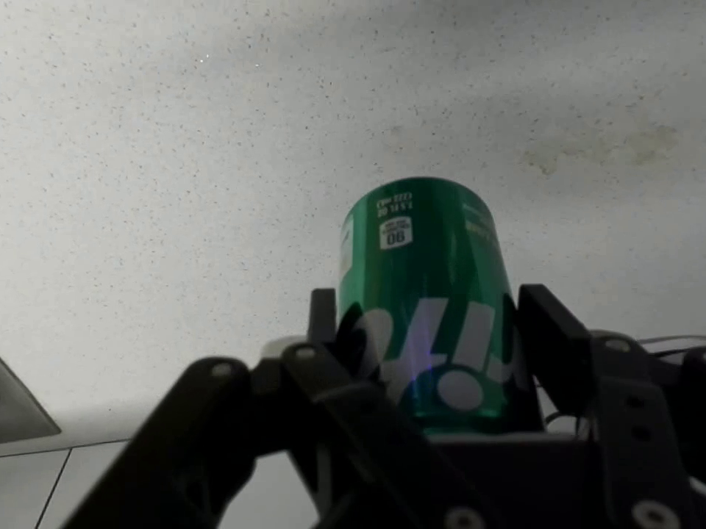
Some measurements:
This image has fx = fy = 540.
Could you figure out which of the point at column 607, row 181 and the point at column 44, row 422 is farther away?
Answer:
Farther: the point at column 44, row 422
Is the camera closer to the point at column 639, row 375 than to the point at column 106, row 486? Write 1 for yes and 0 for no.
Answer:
0
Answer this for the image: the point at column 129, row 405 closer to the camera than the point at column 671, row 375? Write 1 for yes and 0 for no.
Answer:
0
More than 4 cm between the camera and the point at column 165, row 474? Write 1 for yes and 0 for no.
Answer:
1
